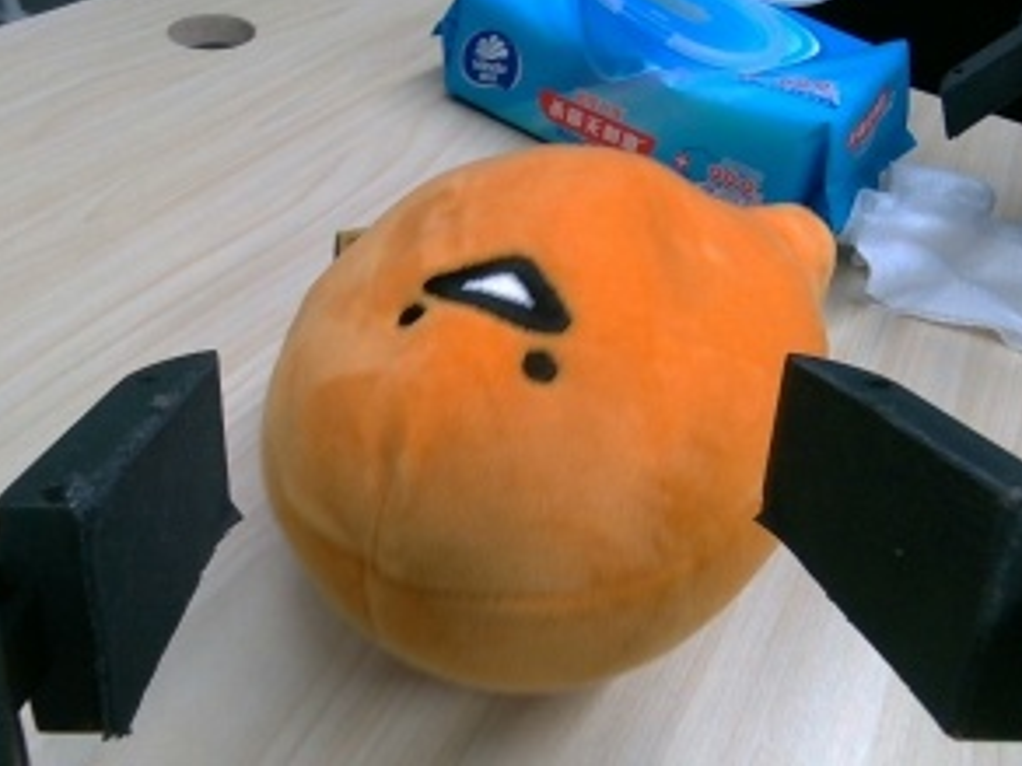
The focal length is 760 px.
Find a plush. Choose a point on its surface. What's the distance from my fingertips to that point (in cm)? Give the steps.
Where the fingertips would meet: pixel (494, 397), depth ≈ 11.4 cm
Plush: pixel (526, 417), depth ≈ 12.8 cm
Ahead = object depth - fingertip depth = 12.8 - 11.4 = 1.4 cm
Right of the fingertips ≈ 0.7 cm
Down from the fingertips ≈ 0.4 cm
Total distance = √(ahead² + right² + down²) = √(1.4² + 0.7² + 0.4²) = 1.6 cm
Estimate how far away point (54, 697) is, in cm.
6.9
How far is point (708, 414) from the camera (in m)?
0.135
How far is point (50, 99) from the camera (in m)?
0.369
